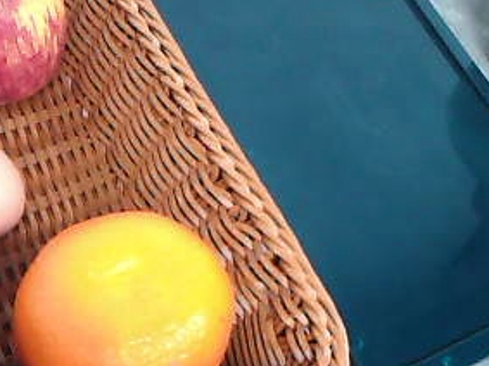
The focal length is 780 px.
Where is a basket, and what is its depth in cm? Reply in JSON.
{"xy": [123, 133], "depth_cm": 35.1}
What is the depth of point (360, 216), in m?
0.391
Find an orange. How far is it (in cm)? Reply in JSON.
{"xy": [127, 297], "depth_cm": 26.5}
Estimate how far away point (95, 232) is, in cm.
27.9
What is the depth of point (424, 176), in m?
0.415
